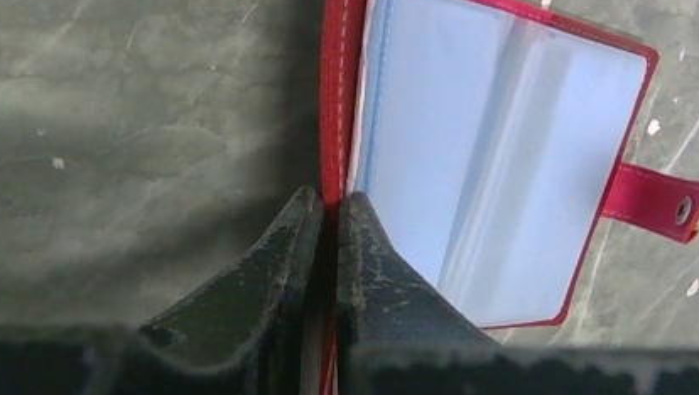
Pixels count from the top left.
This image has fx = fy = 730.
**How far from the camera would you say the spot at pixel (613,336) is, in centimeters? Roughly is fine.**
The spot at pixel (613,336) sits about 31 centimeters away.

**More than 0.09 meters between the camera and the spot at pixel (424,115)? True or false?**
true

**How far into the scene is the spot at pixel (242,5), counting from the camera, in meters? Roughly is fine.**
Close to 0.16 meters.

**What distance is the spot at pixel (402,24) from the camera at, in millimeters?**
160 millimeters from the camera.

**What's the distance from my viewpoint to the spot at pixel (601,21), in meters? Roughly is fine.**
The camera is 0.23 meters from the spot at pixel (601,21).

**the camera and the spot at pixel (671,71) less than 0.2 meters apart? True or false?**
false

